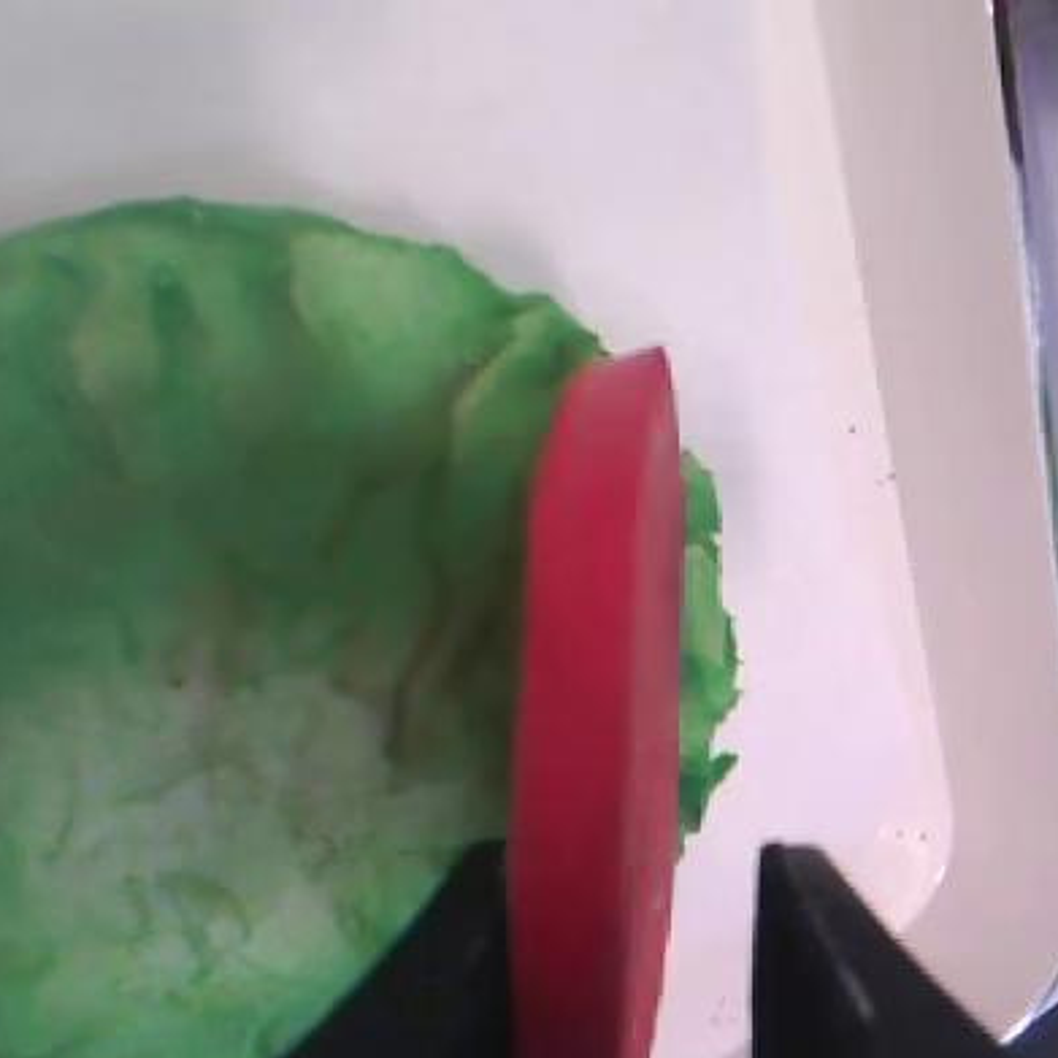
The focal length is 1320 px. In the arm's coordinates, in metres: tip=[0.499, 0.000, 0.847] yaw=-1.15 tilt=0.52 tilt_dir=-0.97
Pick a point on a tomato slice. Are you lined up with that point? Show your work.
Tomato slice: at (596, 815)
Spot straight below the gripper: (458, 733)
Gap right in the image ≈ -0.017 m (measured parallel to the ground, though from here the point appears right of the landing spot)
Gap up in the image ≈ 0.021 m (measured parallel to the ground, though from here the point appears below the landing spot)
Image right, in the arm's axes = (cos(yaw), sin(yaw)) = (cos(-1.15), sin(-1.15)) = (0.408, -0.913)
Image up, in the arm's axes = (-sin(yaw), cos(yaw)) = (0.913, 0.408)
Move = gap right × image right + gap up × image up = -0.017 × (0.408, -0.913) + 0.021 × (0.913, 0.408) = (0.012, 0.024) m
New position = tip + move = (0.499, 0.000) + (0.012, 0.024) = (0.511, 0.024) m
Length of the move = √(0.012² + 0.024²) = 0.027 m
Lined up (within 0.02 m)? 0.027 ≥ 0.02, so no
